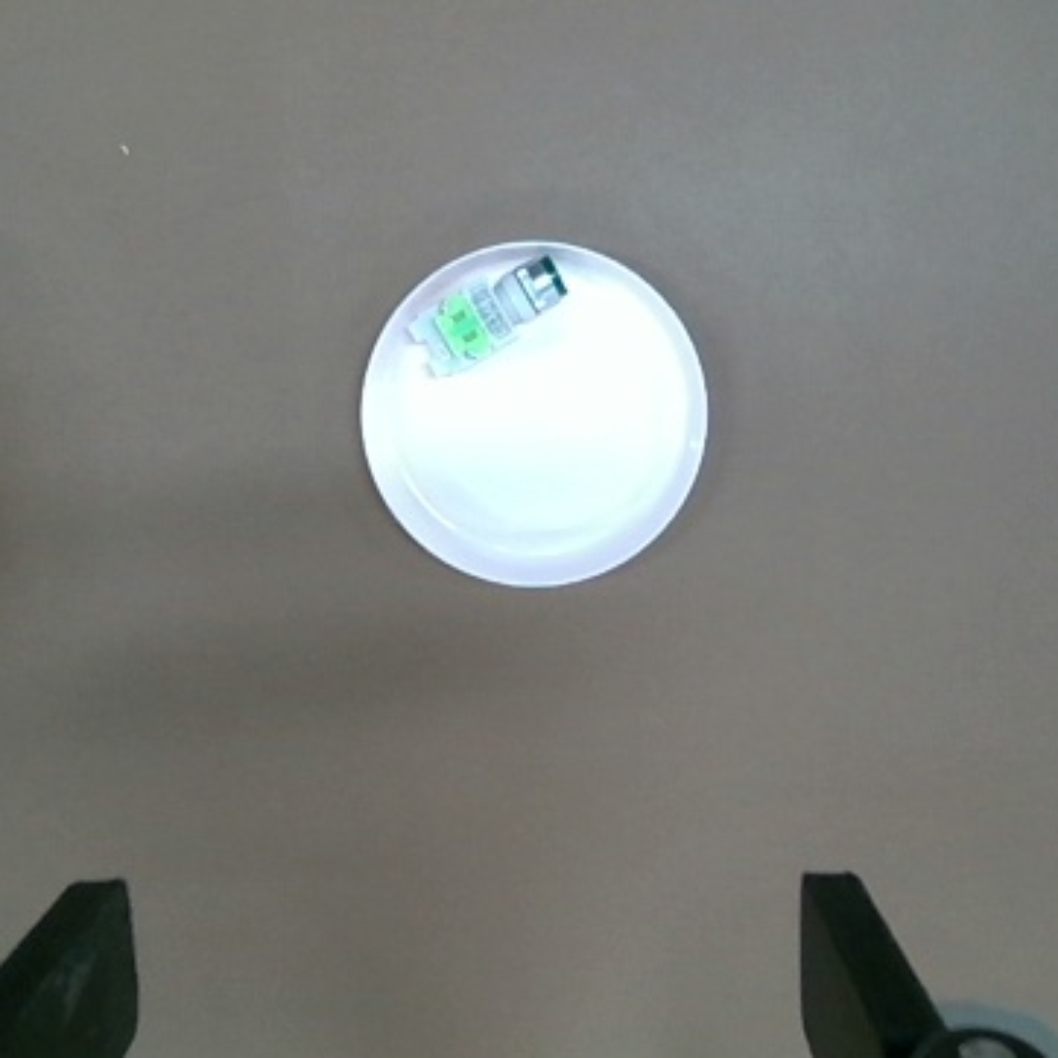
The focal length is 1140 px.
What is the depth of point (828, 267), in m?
0.608
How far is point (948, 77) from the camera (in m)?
0.592
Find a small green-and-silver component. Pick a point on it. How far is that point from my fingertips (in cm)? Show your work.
Where the fingertips would meet: pixel (466, 898), depth ≈ 16.4 cm
Small green-and-silver component: pixel (472, 322), depth ≈ 58.5 cm
Ahead = object depth − fingertip depth = 58.5 − 16.4 = 42.1 cm
Right of the fingertips ≈ -2.5 cm
Down from the fingertips ≈ -14.4 cm
Straight-line distance = √(ahead² + right² + down²) = √(42.1² + (-2.5)² + (-14.4)²) = 44.6 cm
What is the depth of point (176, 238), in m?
0.611
